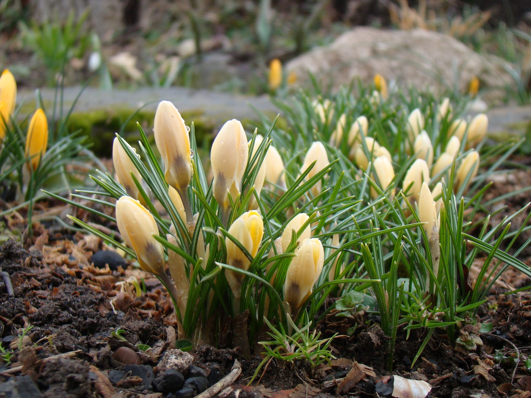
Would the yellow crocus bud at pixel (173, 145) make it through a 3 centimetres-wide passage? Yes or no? Yes
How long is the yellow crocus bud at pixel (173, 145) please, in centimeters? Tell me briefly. 3.7 centimetres end to end.
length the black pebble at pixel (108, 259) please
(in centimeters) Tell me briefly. 2.0 centimetres, roughly.
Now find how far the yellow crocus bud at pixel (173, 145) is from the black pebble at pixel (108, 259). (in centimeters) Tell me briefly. Best guess: 13.5 centimetres.
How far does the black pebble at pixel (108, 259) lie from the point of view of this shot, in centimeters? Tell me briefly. It's about 36.8 centimetres away.
